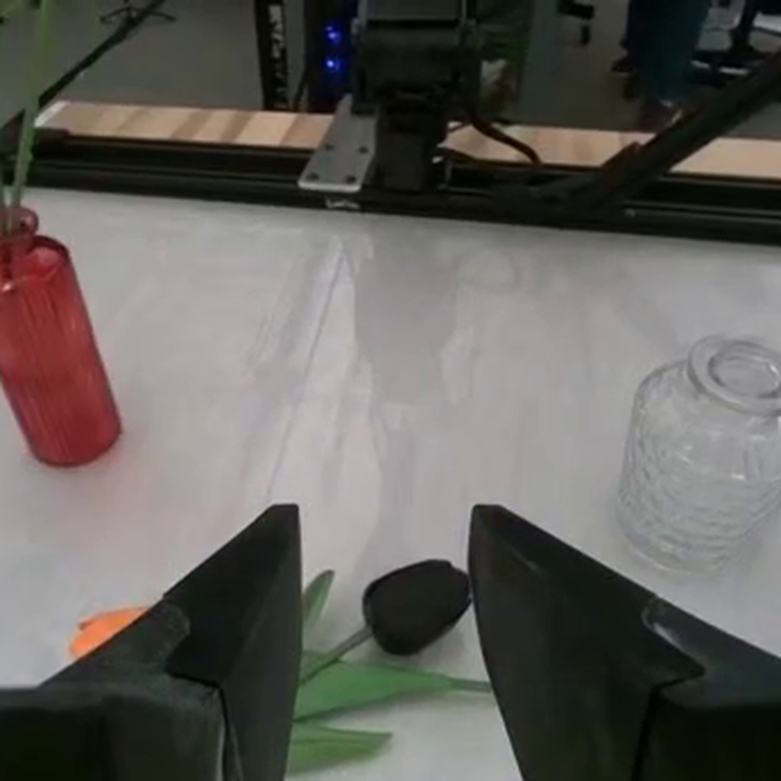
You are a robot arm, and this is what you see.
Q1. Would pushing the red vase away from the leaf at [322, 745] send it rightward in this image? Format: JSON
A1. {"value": "no"}

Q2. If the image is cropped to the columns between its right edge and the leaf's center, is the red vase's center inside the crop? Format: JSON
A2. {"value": "no"}

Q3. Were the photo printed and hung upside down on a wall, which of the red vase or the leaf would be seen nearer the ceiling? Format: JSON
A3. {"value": "the leaf"}

